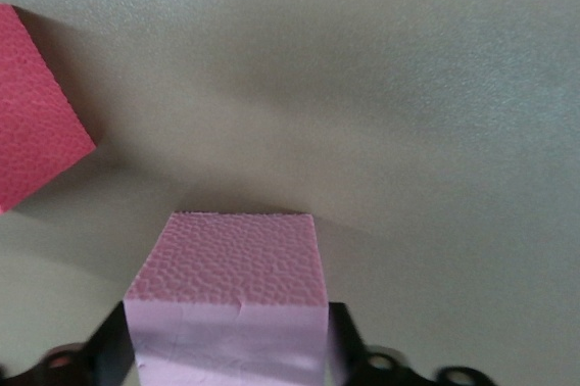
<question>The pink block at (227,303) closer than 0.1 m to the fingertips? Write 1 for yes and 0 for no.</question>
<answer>1</answer>
